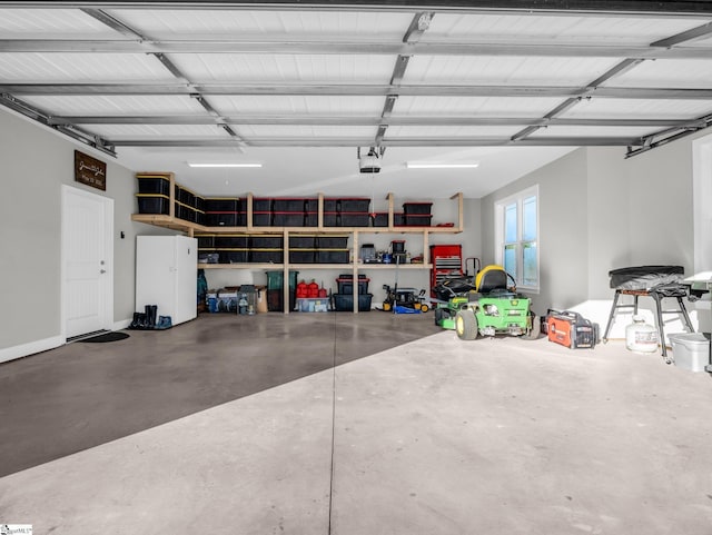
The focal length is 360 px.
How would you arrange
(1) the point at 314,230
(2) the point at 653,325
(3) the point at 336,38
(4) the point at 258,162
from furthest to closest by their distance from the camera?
(1) the point at 314,230 > (4) the point at 258,162 > (2) the point at 653,325 > (3) the point at 336,38

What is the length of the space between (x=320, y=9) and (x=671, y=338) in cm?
460

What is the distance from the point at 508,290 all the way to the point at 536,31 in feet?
13.7

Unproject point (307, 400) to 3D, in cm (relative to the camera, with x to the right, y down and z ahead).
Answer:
(-38, 104, 283)

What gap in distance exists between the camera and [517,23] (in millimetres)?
2570

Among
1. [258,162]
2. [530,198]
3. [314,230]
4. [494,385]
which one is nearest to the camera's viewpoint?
[494,385]

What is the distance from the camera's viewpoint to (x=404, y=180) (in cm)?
739

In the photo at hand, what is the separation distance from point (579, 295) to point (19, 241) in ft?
23.9

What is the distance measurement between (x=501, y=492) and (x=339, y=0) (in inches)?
110

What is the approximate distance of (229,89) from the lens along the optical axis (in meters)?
3.43

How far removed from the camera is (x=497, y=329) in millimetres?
5141

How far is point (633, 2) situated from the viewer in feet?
7.42

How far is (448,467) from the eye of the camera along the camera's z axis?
1891mm

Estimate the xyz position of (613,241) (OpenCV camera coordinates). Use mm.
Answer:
(3639, -362, 5129)

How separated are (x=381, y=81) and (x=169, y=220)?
505cm

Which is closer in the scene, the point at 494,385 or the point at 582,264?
the point at 494,385

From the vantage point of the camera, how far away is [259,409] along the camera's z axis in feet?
8.74

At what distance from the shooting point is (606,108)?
13.0ft

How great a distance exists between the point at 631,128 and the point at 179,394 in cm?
578

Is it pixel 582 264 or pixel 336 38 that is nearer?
pixel 336 38

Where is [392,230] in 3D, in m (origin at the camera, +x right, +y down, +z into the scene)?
(0.83, -0.85, 8.37)

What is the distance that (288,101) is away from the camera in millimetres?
3750

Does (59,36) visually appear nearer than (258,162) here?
Yes
